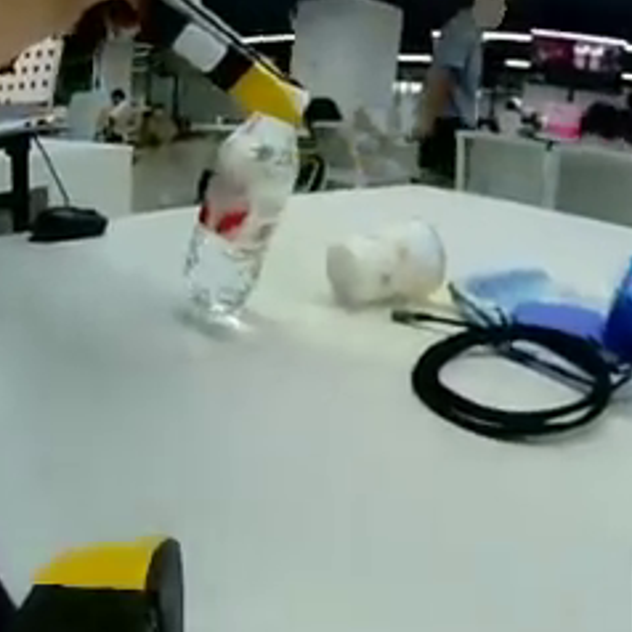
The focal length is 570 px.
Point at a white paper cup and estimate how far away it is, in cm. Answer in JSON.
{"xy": [396, 261], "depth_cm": 46.5}
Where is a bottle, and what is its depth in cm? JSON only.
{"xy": [256, 165], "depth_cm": 37.6}
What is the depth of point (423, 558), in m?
0.20
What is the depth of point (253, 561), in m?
0.19
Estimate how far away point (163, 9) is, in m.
0.30
